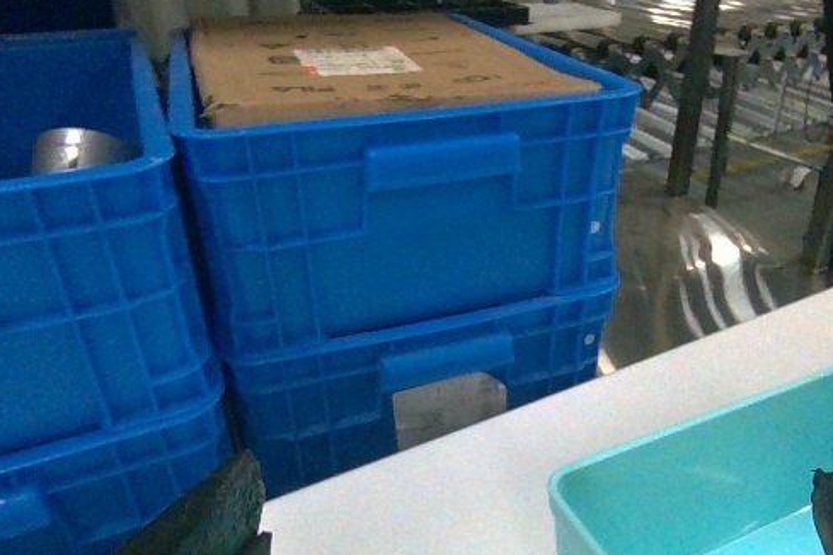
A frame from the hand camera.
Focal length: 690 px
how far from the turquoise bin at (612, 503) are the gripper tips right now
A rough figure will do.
25 cm
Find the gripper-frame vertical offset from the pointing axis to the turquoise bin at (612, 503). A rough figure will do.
down by 18 cm
